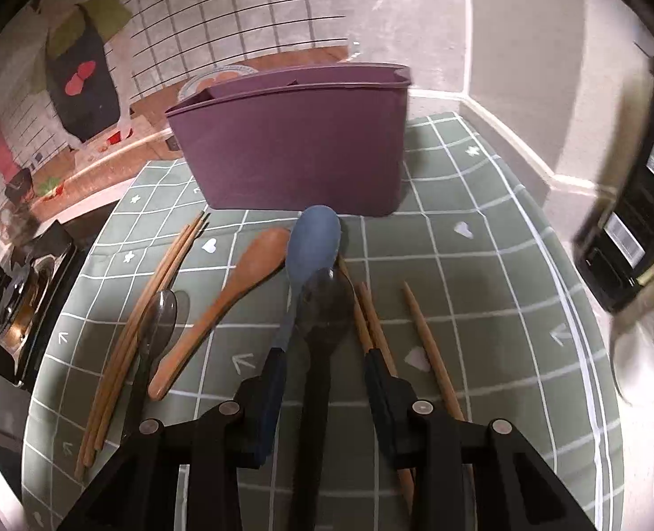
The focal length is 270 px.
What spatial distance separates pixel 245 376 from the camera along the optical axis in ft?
0.458

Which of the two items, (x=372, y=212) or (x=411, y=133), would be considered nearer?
(x=372, y=212)

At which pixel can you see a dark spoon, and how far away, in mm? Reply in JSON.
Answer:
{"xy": [326, 307], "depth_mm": 154}

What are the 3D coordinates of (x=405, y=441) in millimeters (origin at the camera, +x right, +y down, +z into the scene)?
(23, 50, 65)

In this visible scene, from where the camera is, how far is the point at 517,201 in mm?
180

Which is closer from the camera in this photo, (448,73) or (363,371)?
(363,371)

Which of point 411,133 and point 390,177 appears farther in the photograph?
point 411,133

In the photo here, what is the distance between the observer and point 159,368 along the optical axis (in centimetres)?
14.1

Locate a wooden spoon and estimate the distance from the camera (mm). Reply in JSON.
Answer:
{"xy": [224, 302], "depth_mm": 167}

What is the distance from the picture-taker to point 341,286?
0.157 meters

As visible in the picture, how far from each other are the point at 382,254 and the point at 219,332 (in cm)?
11.9

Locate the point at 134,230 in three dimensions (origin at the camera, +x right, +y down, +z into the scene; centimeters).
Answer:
(-21.4, -4.3, 24.9)

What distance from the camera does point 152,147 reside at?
321 millimetres

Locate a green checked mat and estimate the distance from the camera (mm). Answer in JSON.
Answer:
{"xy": [481, 295], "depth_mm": 155}

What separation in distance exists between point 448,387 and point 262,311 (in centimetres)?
11.8

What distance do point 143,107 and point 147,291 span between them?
29.5 cm

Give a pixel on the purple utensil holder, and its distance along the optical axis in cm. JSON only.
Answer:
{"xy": [294, 146], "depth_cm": 17.6}

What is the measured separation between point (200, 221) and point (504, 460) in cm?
26.5

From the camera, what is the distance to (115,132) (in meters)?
0.297

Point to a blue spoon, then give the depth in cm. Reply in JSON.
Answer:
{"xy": [314, 245], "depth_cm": 17.4}

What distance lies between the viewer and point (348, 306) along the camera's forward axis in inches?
6.11

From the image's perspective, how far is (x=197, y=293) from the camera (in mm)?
181
